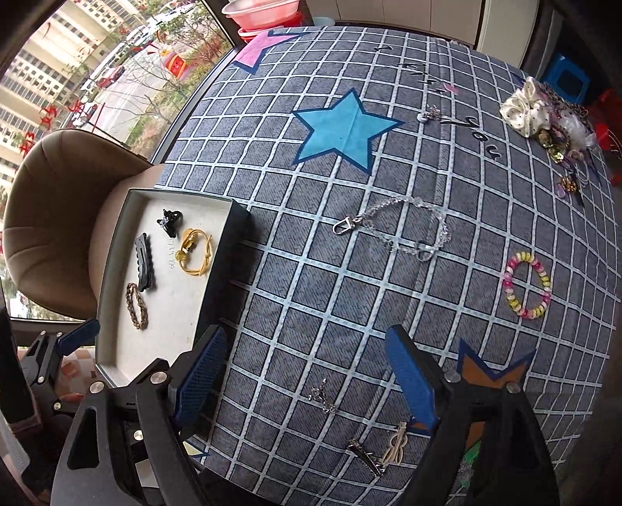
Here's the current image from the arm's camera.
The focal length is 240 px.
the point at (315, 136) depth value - 24.7 centimetres
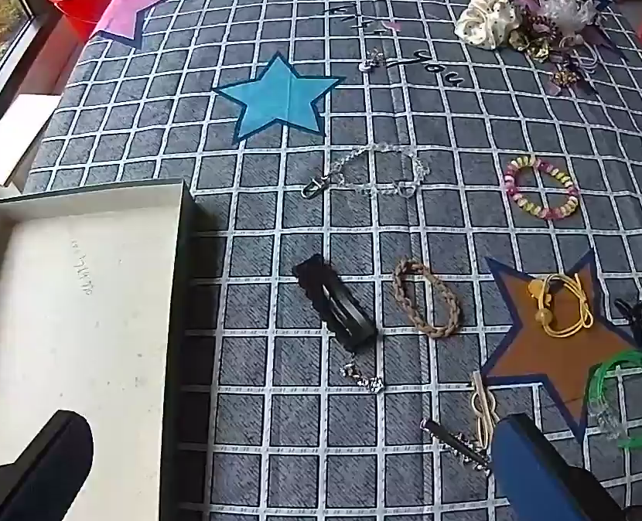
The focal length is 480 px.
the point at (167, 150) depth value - 43.5 centimetres
